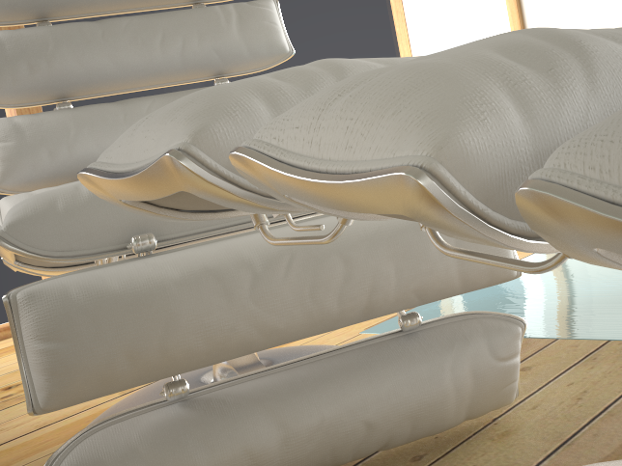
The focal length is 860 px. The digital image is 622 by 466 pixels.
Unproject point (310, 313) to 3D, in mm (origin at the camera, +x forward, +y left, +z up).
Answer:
(909, 0, -84)

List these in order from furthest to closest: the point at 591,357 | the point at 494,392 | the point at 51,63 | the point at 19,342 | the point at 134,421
the point at 51,63, the point at 591,357, the point at 494,392, the point at 134,421, the point at 19,342

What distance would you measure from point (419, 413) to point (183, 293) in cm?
31

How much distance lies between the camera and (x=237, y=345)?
2.92ft

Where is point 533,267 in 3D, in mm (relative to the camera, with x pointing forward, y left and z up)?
(395, -104, -16)

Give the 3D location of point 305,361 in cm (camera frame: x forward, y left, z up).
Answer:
(99, 1, -15)

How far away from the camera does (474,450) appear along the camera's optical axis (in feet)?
3.28

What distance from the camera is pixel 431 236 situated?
447mm

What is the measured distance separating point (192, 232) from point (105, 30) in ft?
2.21

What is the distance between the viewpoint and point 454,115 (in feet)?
1.04

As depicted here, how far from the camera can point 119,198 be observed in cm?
50

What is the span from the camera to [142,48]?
150 cm

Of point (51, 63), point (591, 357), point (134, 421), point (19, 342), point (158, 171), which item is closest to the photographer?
point (158, 171)

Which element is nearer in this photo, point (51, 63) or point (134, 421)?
point (134, 421)

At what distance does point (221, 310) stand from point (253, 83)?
0.42m

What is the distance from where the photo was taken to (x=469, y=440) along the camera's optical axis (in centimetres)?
103

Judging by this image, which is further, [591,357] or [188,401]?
[591,357]

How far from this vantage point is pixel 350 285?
0.92 meters

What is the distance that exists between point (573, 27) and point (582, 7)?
0.62 feet

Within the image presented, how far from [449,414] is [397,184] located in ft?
2.42

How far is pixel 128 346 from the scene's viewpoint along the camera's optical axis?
2.77 feet

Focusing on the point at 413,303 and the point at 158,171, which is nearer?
the point at 158,171

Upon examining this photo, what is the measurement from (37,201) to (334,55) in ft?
8.85
